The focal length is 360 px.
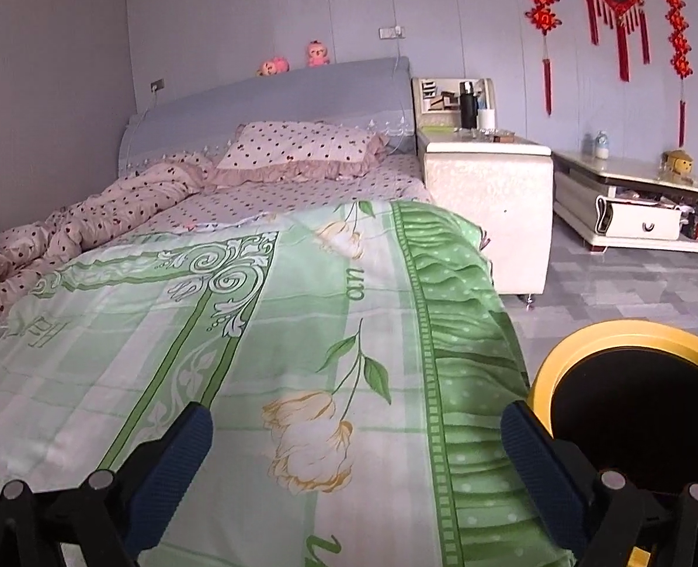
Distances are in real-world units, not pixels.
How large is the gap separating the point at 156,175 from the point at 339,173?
934mm

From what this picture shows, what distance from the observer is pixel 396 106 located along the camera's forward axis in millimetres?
1778

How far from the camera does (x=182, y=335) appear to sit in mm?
444

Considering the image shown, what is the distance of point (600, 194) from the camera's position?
152.2 centimetres

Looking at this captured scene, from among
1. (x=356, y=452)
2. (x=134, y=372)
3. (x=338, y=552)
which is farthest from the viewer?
(x=134, y=372)

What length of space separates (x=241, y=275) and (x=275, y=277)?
0.204 ft

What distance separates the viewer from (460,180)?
1131 millimetres

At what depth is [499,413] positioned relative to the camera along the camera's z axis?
272mm

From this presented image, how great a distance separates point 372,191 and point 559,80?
1755mm

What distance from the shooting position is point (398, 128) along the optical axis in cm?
177.4

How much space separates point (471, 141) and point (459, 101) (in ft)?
2.279

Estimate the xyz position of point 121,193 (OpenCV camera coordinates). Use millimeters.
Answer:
(-1159, -471, 1523)

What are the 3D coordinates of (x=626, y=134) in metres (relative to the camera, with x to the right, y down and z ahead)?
(1.948, -1.093, 1.813)

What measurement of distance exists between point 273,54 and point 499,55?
1449 mm

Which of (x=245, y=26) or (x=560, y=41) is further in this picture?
(x=245, y=26)

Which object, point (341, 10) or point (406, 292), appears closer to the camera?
point (406, 292)

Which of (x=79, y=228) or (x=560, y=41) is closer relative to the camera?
(x=79, y=228)

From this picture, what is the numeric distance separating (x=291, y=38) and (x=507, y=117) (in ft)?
4.864

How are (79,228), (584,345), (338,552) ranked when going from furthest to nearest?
(79,228) → (584,345) → (338,552)

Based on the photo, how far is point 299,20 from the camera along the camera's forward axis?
6.095ft

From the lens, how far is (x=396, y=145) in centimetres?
181.0

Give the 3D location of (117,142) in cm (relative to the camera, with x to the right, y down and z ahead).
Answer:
(-169.3, -105.0, 208.5)

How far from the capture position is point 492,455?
0.230 meters
